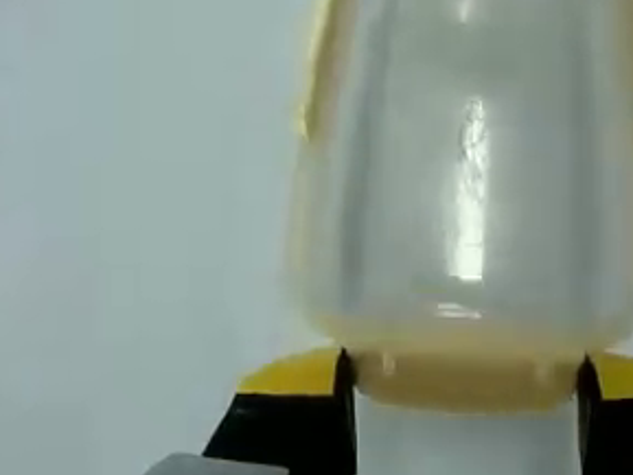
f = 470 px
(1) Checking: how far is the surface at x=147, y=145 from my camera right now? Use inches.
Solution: ~9.9in
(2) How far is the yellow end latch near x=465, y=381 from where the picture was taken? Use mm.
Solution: ~116mm
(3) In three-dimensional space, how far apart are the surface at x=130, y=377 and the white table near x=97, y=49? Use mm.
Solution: ~208mm
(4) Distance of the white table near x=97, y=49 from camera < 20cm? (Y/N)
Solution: N
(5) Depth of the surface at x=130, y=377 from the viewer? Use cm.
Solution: ~23.4cm
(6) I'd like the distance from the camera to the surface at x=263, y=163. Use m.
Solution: ~0.226m
